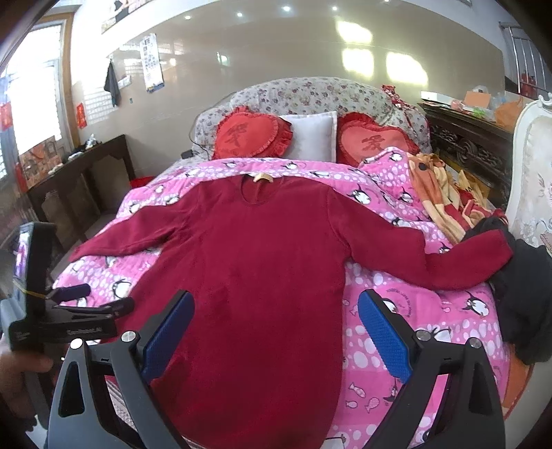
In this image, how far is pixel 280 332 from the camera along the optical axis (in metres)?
0.24

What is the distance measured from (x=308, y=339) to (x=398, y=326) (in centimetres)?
18.3

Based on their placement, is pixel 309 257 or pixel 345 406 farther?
pixel 309 257

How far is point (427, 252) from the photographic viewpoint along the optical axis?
33.9 centimetres

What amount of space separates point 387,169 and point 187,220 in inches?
22.11

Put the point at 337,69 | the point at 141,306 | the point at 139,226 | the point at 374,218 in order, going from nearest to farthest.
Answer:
the point at 141,306 → the point at 374,218 → the point at 139,226 → the point at 337,69

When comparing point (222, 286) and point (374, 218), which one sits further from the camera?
point (374, 218)

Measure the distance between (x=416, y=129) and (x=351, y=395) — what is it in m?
1.19

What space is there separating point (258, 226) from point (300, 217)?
8.2 centimetres

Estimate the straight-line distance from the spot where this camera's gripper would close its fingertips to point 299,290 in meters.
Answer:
0.17

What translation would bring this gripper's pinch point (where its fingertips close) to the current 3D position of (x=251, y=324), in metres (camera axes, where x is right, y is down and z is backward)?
(-0.033, 0.084, -0.129)

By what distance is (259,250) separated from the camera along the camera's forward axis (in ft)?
1.19

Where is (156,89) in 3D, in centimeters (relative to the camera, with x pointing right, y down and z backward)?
(-94.6, -112.0, -119.5)

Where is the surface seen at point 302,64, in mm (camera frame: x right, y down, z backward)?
(169, -1067, -1032)

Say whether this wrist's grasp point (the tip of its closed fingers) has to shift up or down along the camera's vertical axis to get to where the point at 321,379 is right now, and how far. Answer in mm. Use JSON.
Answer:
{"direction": "down", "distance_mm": 122}

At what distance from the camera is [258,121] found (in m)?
0.85

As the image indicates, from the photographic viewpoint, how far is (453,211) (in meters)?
0.38

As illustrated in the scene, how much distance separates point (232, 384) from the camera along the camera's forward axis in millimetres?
192

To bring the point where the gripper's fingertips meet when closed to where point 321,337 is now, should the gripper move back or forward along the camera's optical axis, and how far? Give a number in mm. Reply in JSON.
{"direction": "forward", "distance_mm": 100}

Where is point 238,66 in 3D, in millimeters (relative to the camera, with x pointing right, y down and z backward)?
(-248, -1103, -1080)

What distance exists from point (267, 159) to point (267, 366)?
592mm

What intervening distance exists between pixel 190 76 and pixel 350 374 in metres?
1.74

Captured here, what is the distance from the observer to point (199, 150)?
1114mm

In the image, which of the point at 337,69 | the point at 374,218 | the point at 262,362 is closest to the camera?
the point at 262,362

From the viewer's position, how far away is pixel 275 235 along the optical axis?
1.240 feet

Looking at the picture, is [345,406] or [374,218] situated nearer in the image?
[345,406]

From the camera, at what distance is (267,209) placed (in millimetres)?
426
